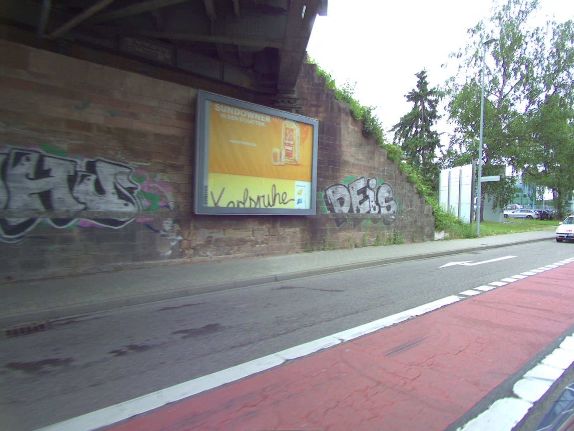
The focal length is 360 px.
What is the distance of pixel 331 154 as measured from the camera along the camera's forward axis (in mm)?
11651

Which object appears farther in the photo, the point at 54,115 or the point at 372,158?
the point at 372,158

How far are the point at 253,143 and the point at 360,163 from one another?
4.78 meters

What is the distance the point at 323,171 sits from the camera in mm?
11453

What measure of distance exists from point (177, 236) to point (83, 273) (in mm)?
2024

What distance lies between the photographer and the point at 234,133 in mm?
8943

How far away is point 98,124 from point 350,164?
7.87 m

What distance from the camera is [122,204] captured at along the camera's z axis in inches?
301

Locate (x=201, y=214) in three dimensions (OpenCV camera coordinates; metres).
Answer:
(-2.09, -0.03, 8.71)

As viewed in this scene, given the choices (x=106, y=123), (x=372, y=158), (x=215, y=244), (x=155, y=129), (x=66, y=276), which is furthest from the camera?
(x=372, y=158)

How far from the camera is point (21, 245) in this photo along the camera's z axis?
254 inches

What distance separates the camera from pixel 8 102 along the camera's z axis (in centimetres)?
630

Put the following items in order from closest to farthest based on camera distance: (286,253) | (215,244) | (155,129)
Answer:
1. (155,129)
2. (215,244)
3. (286,253)

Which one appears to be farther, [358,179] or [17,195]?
[358,179]

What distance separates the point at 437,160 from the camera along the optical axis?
32.1 m

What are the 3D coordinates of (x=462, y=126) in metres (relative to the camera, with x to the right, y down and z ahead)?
(17.48, -8.52, 35.10)

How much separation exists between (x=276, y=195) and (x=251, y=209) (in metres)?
0.97

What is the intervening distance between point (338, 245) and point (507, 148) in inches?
949

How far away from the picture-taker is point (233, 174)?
8.97 m

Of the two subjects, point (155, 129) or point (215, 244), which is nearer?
point (155, 129)

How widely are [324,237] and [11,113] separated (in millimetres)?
8310

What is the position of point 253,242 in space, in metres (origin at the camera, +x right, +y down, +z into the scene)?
(-0.91, 0.72, 9.70)

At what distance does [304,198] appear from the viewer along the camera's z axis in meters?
10.6
